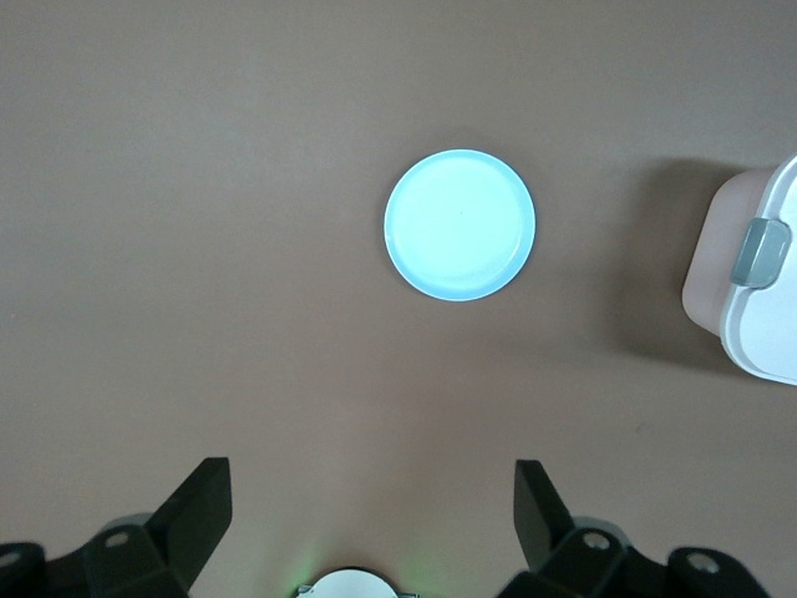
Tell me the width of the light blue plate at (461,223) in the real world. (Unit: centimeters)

18.4

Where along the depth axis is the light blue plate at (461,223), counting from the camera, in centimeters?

60.5

